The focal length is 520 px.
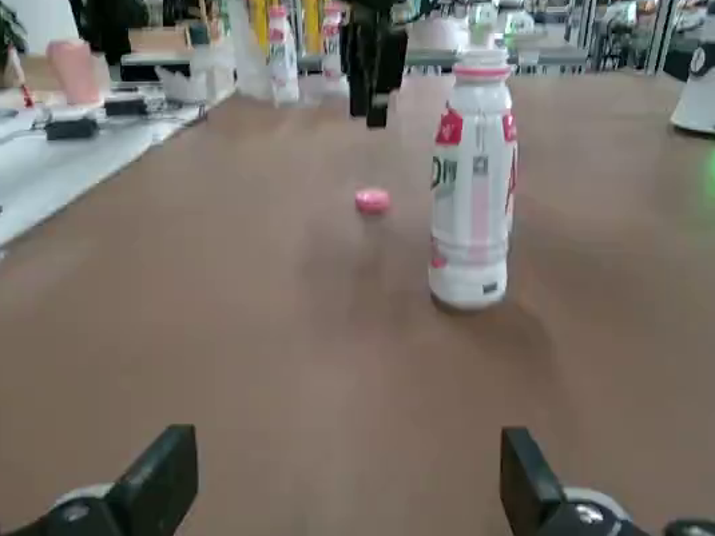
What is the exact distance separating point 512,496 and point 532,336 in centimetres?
27.3

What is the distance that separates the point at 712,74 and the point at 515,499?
36.99 inches

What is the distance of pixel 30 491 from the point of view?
28.2 cm

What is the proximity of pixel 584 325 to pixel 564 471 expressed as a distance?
0.14 meters

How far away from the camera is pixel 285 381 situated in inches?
13.70

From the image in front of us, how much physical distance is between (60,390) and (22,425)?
31mm

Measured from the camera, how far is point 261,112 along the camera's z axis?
978mm

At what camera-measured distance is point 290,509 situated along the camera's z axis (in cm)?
26.5

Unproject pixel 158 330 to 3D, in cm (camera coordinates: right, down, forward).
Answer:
(-15.2, 4.8, 40.3)

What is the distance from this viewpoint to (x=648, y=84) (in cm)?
110.6

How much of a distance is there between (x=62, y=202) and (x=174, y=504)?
2.006 ft

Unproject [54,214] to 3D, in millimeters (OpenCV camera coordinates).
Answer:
(-348, -61, 605)

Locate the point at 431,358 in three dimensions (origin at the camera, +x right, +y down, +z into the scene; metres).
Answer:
(0.052, 0.064, 0.362)

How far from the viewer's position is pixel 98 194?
2.149 feet

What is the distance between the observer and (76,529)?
94mm

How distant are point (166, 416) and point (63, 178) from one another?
517 millimetres

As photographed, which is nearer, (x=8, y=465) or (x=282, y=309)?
(x=8, y=465)

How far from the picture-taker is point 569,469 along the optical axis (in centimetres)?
27.7

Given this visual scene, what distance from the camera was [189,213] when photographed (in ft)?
1.94

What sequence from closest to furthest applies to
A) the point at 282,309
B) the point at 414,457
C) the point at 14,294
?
the point at 414,457
the point at 282,309
the point at 14,294

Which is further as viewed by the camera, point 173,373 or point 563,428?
point 173,373

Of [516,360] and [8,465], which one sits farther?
[516,360]

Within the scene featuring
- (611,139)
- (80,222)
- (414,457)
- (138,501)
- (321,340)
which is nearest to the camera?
(138,501)
